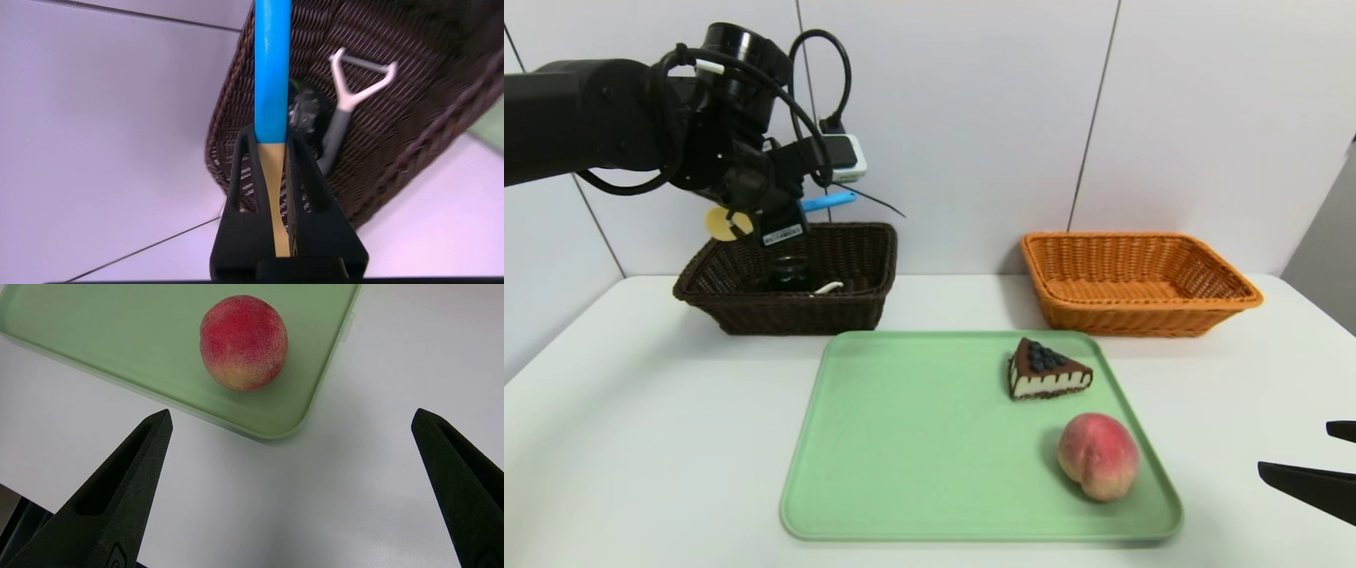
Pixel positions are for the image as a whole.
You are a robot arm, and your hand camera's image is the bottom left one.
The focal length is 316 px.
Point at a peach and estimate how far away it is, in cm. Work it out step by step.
Location: (243, 342)
Endpoints: (244, 295), (244, 391)
Span in the image = 391 − 295 = 96 px
True span ≈ 7.3 cm
Distance = focal length × true span / span in the image = 316 × 7.3 / 96 = 24.0 cm
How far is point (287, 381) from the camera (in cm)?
28.6
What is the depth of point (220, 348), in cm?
23.0
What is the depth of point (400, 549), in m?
0.244
